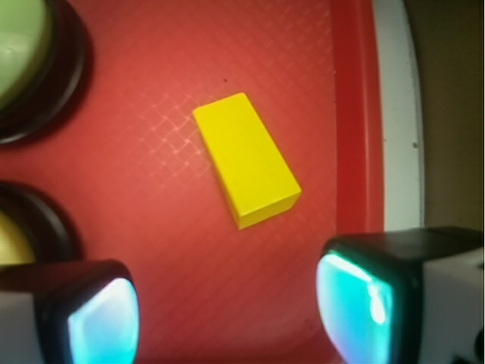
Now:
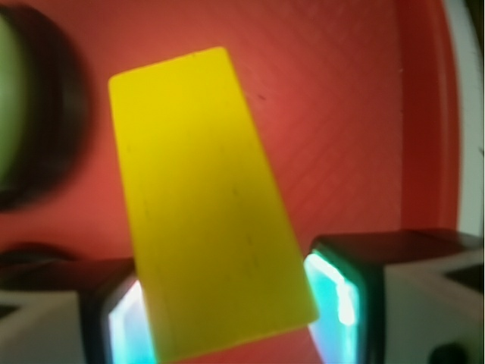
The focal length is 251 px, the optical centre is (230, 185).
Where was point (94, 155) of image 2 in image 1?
[84, 111]
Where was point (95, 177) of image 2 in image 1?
[81, 129]
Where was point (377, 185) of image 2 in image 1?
[316, 159]
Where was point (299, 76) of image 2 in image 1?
[255, 69]
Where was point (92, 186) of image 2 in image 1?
[77, 137]
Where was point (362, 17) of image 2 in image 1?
[305, 33]
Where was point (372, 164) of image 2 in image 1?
[311, 142]
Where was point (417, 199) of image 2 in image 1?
[348, 171]
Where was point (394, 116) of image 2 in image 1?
[328, 106]
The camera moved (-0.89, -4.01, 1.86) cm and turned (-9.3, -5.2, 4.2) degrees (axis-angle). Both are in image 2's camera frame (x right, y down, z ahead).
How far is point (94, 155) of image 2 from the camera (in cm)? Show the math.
Same point in image 1: (84, 111)
Lens distortion: too large to triangulate
Depth: about 10.4 cm
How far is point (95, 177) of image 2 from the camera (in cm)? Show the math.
Same point in image 1: (81, 129)
Lens distortion: small
Without the rotation = (81, 129) rotated by (9.3, 5.2, -4.2) degrees = (99, 99)
Parallax in y = 99 - 177 = -78 px
Pixels from centre = 99 - 185 = -86 px
Depth = (focal length * move down - pixels from centre * move ahead) / parallax = (251 * (-4.01) - (-86) * 1.86) / (-78) = (-1006.51 - (-159.96)) / (-78) = -846.55 / (-78) = 10.9 cm
